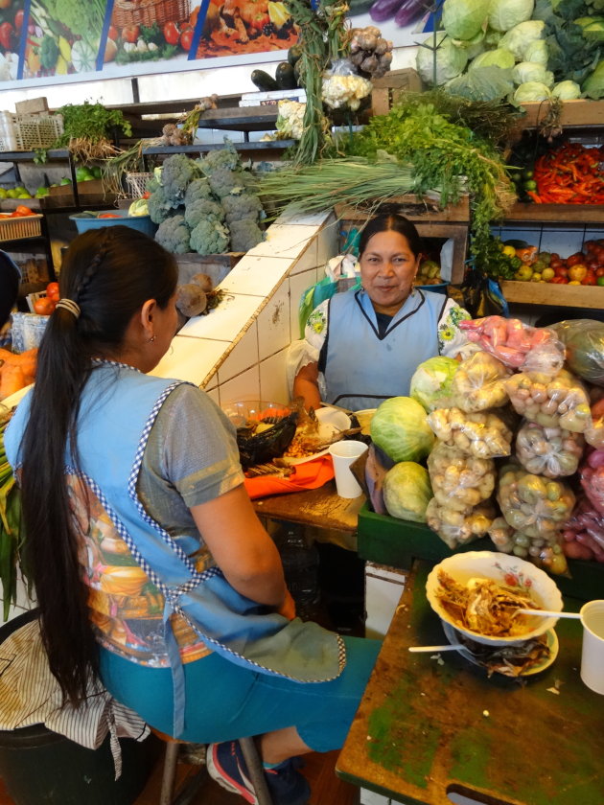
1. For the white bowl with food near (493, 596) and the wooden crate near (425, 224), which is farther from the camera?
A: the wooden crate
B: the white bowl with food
A
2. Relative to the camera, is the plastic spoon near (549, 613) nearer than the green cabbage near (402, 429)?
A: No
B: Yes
B
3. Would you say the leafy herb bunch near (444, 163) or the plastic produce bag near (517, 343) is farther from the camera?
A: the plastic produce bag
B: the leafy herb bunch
B
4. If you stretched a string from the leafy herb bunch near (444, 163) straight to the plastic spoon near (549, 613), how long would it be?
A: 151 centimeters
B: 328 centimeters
A
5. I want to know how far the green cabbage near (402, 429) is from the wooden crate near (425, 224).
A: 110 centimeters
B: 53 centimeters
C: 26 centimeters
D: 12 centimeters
A
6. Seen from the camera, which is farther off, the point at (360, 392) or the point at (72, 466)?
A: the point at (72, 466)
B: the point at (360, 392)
B
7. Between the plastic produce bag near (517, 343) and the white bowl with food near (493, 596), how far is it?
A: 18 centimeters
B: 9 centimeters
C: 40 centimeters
C
